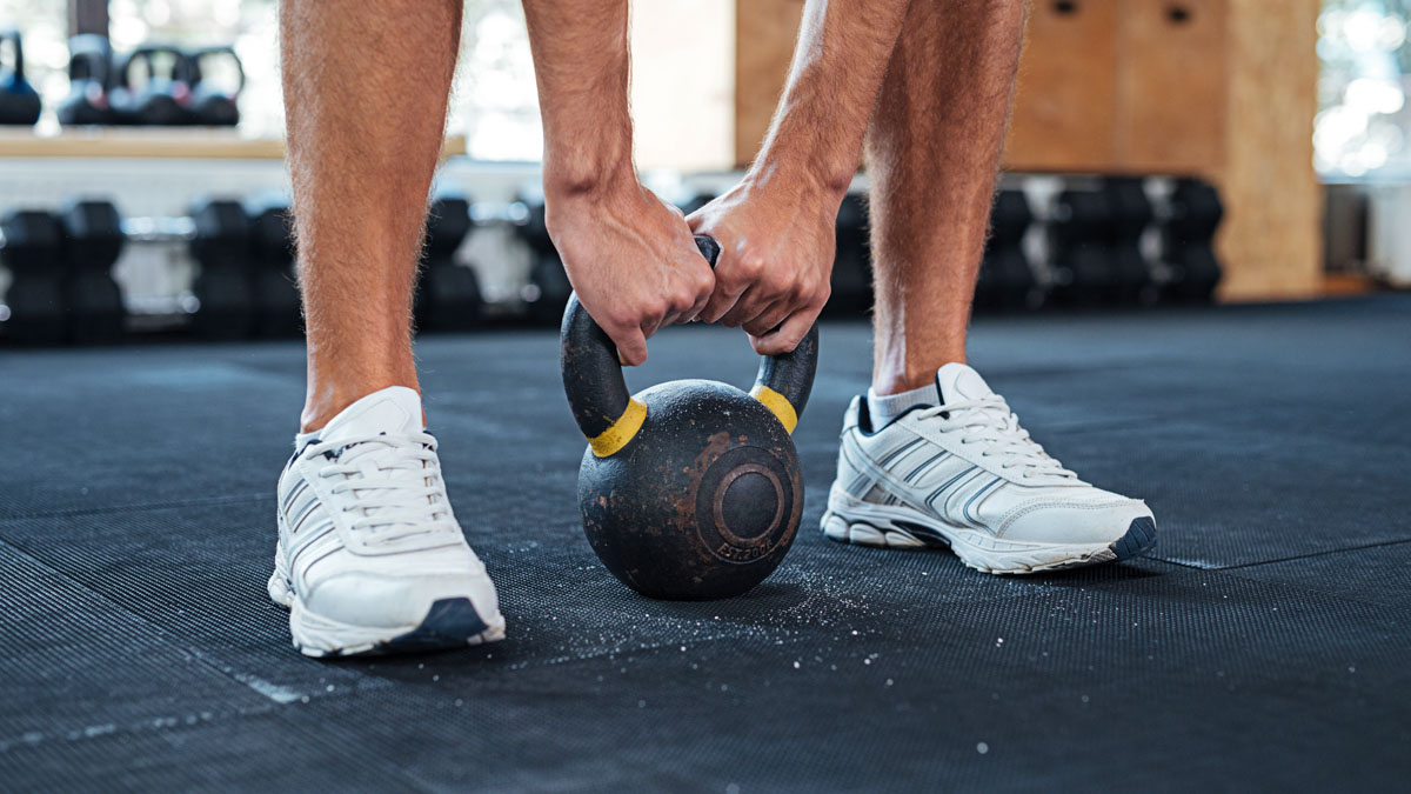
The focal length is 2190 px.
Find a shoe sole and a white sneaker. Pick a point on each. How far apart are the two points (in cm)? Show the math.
Shoe sole: pixel (980, 542), depth ~ 181.9 cm
White sneaker: pixel (975, 487), depth ~ 184.1 cm
Offset across the image ~ 4.5 cm
Depth offset = 184.1 - 181.9 = 2.2 cm
Straight-line distance = sqrt(offset across the image**2 + depth offset**2) = sqrt(4.5**2 + 2.2**2) = 5.0 cm
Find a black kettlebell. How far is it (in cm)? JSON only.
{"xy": [687, 466], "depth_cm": 165.0}
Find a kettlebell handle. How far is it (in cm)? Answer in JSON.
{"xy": [629, 414], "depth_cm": 166.9}
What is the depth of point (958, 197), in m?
1.949
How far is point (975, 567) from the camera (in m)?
1.817
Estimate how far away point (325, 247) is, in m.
1.654
